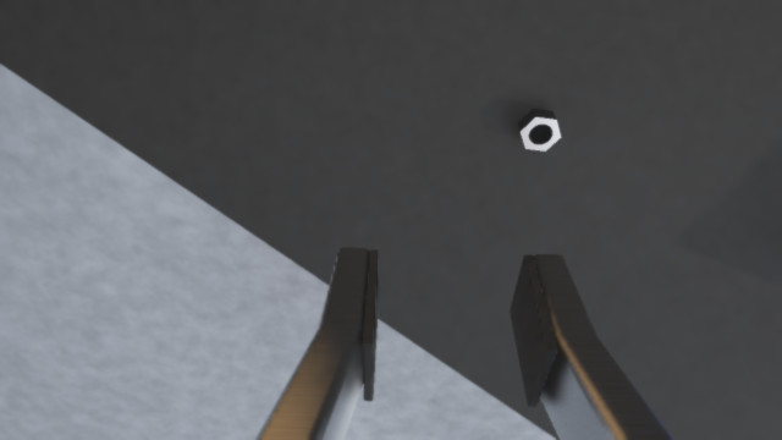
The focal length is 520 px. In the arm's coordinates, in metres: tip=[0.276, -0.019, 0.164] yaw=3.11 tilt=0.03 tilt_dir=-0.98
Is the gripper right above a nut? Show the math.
Nut: at (543, 138)
Spot straight below the gripper: (437, 128)
Gap right in the image: about 0.038 m
Gap up in the image: about 0.000 m
Image right, in the arm's axes = (cos(yaw), sin(yaw)) = (cos(3.11), sin(3.11)) = (-1.000, 0.032)
Image up, in the arm's axes = (-sin(yaw), cos(yaw)) = (-0.032, -1.000)
Move = gap right * image right + gap up * image up = 0.038 * (-1.000, 0.032) + 0.000 * (-0.032, -1.000) = (-0.038, 0.001) m
New position = tip + move = (0.276, -0.019) + (-0.038, 0.001) = (0.238, -0.018) m
Distance to move = sqrt((-0.038)^2 + 0.001^2) = 0.038 m
Lined up (within 0.02 m)? 0.038 >= 0.02, so no
